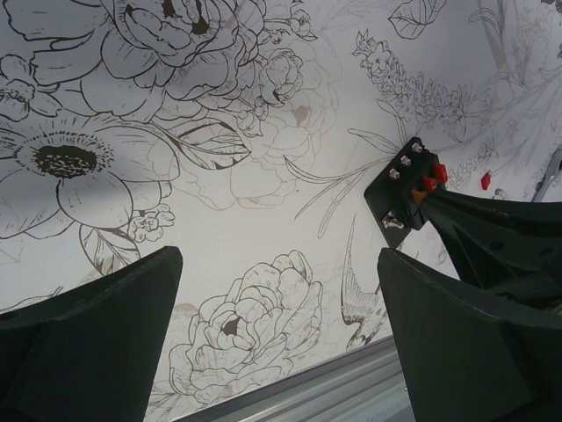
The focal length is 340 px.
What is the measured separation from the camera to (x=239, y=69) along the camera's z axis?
0.180 metres

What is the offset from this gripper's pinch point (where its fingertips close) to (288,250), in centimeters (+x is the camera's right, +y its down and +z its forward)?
(1.1, 1.0, 10.2)

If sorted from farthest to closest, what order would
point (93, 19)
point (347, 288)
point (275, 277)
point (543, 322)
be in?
point (347, 288) → point (275, 277) → point (93, 19) → point (543, 322)

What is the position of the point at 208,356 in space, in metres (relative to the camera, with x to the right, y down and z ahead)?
(-0.052, 0.103, 0.245)

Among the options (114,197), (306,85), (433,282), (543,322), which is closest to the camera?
(543,322)

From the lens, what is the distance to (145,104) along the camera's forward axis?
0.526ft

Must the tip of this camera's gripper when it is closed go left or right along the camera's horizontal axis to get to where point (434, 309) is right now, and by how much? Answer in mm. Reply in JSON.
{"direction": "right", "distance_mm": 49}

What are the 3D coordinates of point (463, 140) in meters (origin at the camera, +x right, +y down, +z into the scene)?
(0.180, -0.071, 0.339)

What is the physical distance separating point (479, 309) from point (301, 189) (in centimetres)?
16.6

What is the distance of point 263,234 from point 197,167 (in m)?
0.069

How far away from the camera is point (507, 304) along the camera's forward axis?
0.084m

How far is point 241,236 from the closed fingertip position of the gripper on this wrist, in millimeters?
76

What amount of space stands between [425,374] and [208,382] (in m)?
0.199

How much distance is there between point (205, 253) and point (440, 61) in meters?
0.236

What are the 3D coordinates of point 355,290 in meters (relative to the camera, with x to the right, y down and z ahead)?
(0.070, 0.074, 0.325)

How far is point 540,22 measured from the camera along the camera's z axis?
34.2cm

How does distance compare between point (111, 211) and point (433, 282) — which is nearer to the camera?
point (433, 282)

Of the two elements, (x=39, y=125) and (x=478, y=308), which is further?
(x=39, y=125)

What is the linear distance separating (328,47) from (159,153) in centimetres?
12.0

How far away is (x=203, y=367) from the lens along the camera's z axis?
246 millimetres

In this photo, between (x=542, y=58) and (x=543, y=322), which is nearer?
(x=543, y=322)

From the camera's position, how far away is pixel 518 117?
393 millimetres

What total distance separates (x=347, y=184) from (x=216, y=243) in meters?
0.111

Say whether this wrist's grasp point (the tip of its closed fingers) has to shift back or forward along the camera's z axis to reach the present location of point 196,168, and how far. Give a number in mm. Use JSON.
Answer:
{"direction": "forward", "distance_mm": 37}

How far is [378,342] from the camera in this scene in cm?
39.5

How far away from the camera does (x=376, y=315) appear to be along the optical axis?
0.367 meters

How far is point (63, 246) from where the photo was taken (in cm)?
16.2
